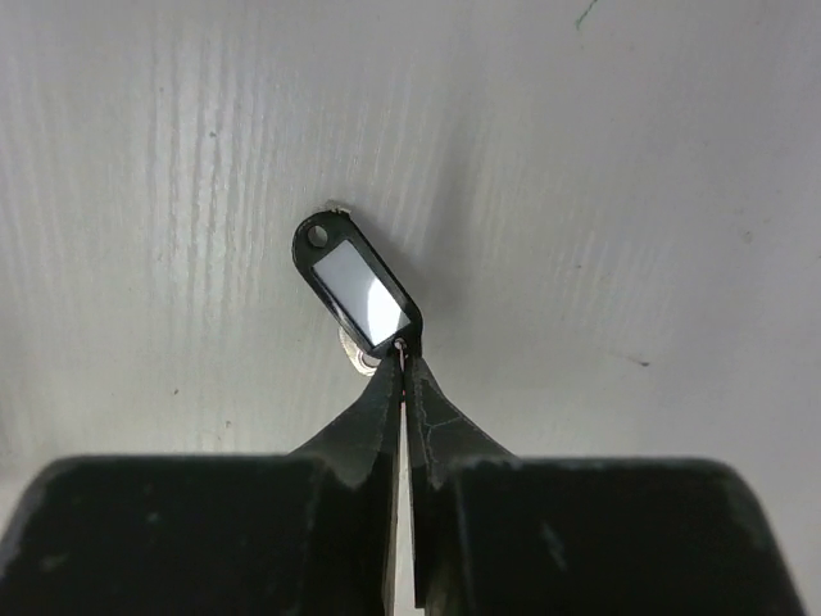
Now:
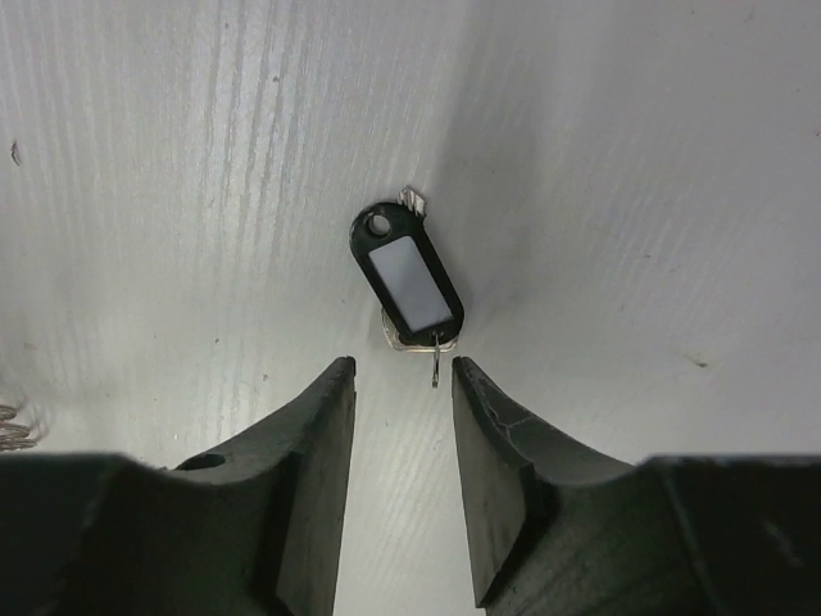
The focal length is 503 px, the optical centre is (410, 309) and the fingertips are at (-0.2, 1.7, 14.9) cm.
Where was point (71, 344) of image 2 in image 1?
[25, 413]
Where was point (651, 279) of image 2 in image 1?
[585, 287]
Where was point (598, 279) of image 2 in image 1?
[538, 291]
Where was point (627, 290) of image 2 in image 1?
[566, 300]
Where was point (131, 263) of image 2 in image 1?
[83, 323]
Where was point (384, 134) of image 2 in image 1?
[319, 176]
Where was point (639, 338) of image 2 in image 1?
[583, 343]
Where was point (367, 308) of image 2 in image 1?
[322, 342]
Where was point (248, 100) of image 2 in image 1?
[187, 156]
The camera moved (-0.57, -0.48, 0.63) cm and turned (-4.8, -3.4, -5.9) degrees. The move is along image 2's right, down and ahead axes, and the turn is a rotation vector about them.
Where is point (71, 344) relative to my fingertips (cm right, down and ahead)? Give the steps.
Same point in image 1: (25, 413)
Lens distortion: small
Corrected for the turn = (25, 413) rotated by (4.8, 3.4, 5.9) degrees = (68, 330)
Shift in y = 330 - 344 = -14 px
Pixels from centre = 330 - 309 = 21 px
Depth = (focal length * move down - pixels from centre * move ahead) / shift = (503 * (-0.48) - 21 * 0.63) / (-14) = (-241.44 - 13.23) / (-14) = -254.67 / (-14) = 18.2 cm
Right of the camera ≈ -12.5 cm
Down from the camera ≈ 1.3 cm
Offset = (right, down, depth) - fingertips = (-12.5, 1.3, 18.2) - (-0.2, 1.7, 14.9) = (-12.3, -0.4, 3.3) cm
If I closed now, would that point be between the fingertips? no
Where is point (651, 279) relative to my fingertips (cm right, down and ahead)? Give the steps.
Same point in image 1: (585, 287)
Lens distortion: small
Corrected for the turn = (585, 287) rotated by (4.8, 3.4, 5.9) degrees = (624, 264)
Shift in x = 624 - 651 = -27 px
Pixels from centre = 624 - 410 = 214 px
Depth = (focal length * move right - pixels from centre * move ahead) / shift = (503 * (-0.57) - 214 * 0.63) / (-27) = (-286.71 - 134.82) / (-27) = -421.53 / (-27) = 15.6 cm
Right of the camera = (x - centre x) * depth / focal length = (651 - 410) * 15.6 / 503 = 7.5 cm
Down from the camera = (y - centre y) * depth / focal length = (279 - 309) * 15.6 / 503 = -0.9 cm
Offset = (right, down, depth) - fingertips = (7.5, -0.9, 15.6) - (-0.2, 1.7, 14.9) = (7.7, -2.6, 0.7) cm
If I closed now, would that point be between the fingertips? no
